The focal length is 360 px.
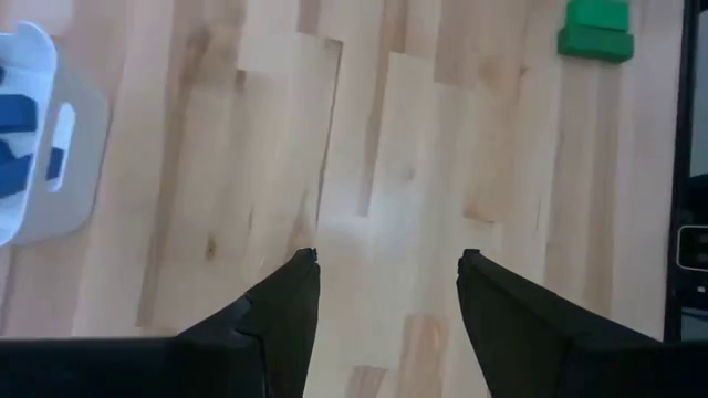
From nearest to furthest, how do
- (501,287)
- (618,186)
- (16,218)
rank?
(501,287), (16,218), (618,186)

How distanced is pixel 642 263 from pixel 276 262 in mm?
363

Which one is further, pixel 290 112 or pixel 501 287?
pixel 290 112

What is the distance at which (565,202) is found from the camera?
1.149 ft

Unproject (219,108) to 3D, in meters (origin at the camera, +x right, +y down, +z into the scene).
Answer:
(-0.116, -0.079, 0.301)

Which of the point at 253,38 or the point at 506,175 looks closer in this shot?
the point at 253,38

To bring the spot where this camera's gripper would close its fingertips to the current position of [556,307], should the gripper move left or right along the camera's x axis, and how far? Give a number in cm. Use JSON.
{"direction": "right", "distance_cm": 2.9}

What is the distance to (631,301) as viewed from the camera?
0.36 meters

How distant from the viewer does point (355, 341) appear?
30.8 cm

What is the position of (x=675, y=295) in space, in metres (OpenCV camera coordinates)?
(0.326, 0.096, 0.363)

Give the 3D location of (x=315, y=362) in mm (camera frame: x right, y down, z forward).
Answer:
(-35, 135, 302)

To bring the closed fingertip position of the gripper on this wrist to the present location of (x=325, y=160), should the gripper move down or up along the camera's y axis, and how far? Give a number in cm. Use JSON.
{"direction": "up", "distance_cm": 5.5}

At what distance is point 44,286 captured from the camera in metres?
0.27

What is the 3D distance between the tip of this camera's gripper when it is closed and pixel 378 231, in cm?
20.8

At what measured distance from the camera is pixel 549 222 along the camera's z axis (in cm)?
34.6

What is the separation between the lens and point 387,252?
318 mm

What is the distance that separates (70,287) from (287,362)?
0.29 meters

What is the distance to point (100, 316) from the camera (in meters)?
0.28

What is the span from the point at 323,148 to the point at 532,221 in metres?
0.21

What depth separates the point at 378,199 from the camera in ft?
1.05

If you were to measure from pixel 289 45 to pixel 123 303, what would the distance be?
0.25m

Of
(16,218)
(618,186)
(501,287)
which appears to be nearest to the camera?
(501,287)

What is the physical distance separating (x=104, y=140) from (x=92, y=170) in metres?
0.03

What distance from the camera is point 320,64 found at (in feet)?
1.04

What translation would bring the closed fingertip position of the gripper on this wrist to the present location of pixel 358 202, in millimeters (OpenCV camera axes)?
(-9, -19, 207)

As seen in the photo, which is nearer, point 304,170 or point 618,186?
point 304,170

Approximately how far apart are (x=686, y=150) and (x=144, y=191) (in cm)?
53.1
